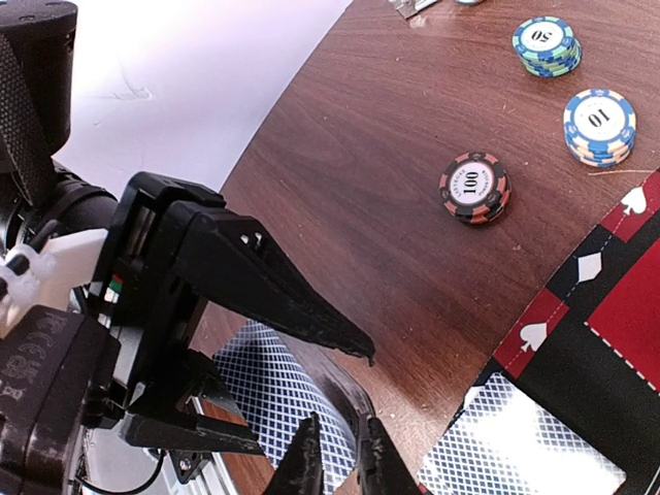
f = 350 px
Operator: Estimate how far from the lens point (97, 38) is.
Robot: 28.9 centimetres
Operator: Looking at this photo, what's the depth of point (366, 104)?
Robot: 27.9 centimetres
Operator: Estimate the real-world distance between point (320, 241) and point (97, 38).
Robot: 35.3 centimetres
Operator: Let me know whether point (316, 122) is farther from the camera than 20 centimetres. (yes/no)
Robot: yes
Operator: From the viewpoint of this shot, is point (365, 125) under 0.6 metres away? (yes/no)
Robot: yes
